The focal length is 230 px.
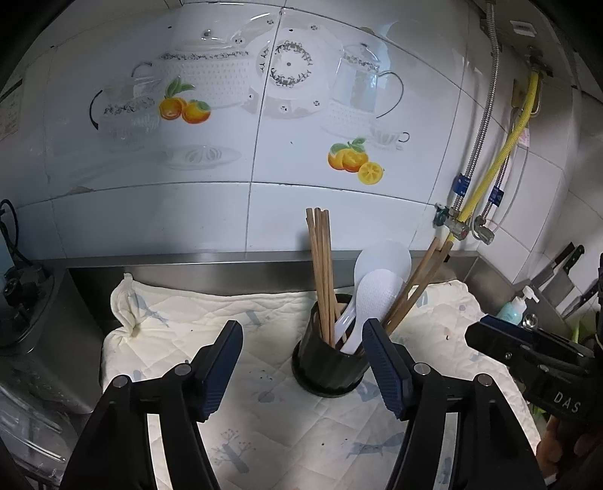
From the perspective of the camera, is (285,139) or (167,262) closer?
(285,139)

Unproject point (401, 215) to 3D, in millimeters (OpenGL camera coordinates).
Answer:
(183, 85, -398)

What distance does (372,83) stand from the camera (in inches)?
9.42

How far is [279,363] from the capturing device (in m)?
0.322

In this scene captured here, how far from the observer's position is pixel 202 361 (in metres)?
0.082

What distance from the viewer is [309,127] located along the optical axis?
26.3 centimetres

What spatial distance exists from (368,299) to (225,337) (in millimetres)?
225

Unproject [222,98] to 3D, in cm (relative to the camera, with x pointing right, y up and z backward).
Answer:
(-9.2, 18.9, -21.0)

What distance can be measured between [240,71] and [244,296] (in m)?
0.320

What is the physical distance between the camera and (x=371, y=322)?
4.47 inches

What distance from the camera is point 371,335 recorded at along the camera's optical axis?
108 millimetres

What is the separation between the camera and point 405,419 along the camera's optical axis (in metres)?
0.063

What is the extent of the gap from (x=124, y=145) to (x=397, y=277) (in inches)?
15.37

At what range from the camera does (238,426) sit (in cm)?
23.1

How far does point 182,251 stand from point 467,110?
22.27 inches

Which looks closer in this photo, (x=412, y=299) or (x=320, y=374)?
(x=412, y=299)

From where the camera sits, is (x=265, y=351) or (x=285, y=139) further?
(x=265, y=351)

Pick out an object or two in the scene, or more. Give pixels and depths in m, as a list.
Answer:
- quilted cloth [181,301]: 0.320 m
- black holder [328,362]: 0.249 m
